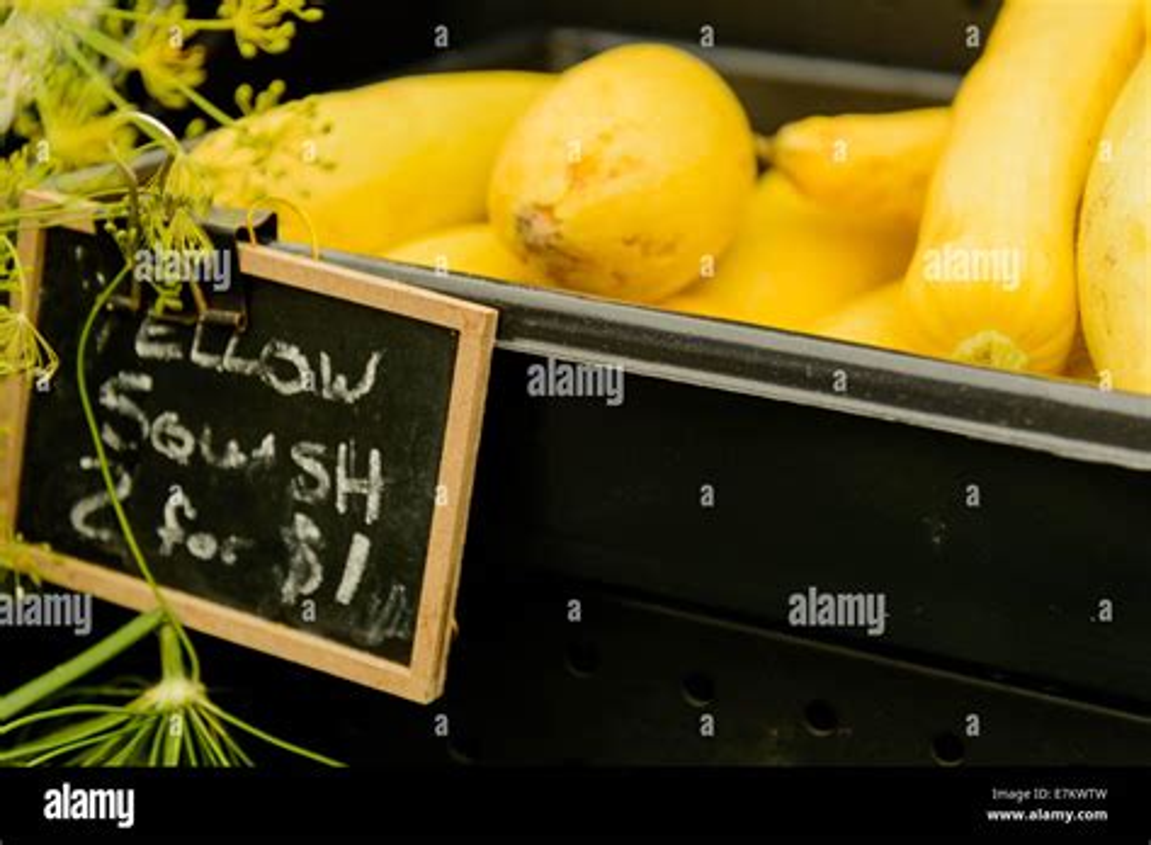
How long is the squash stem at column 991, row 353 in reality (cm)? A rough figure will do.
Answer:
2 centimetres.
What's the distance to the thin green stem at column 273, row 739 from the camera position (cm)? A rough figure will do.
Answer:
77 centimetres.
